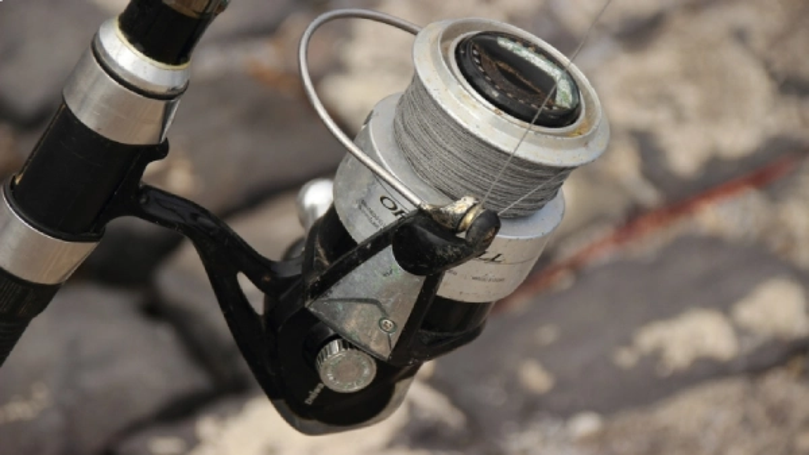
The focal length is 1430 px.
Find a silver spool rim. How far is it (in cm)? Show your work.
Pixel: (494, 119)
Opposite edges: (414, 45), (599, 155)
Apparent span = √((599 - 414)² + (155 - 45)²) = 215 px
Actual span ≈ 5.4 cm
Distance = focal length · actual span / apparent span = 1430 · 5.4 / 215 = 35.9 cm
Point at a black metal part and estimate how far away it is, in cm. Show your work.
Pixel: (70, 177)
Opposite edges: (37, 227), (99, 134)
Apparent span = √((99 - 37)² + (227 - 134)²) = 112 px
Actual span ≈ 2.8 cm
Distance = focal length · actual span / apparent span = 1430 · 2.8 / 112 = 35.7 cm
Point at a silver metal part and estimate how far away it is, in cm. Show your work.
Pixel: (388, 207)
Opposite edges: (343, 161), (529, 272)
Apparent span = √((529 - 343)² + (272 - 161)²) = 217 px
Actual span ≈ 5.7 cm
Distance = focal length · actual span / apparent span = 1430 · 5.7 / 217 = 37.6 cm
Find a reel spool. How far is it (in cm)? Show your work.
Pixel: (488, 130)
Opposite edges: (359, 241), (548, 46)
Apparent span = √((548 - 359)² + (241 - 46)²) = 272 px
Actual span ≈ 7.0 cm
Distance = focal length · actual span / apparent span = 1430 · 7.0 / 272 = 36.8 cm
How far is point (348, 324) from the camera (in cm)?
37.5
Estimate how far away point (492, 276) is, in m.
0.378
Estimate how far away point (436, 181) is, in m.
0.367
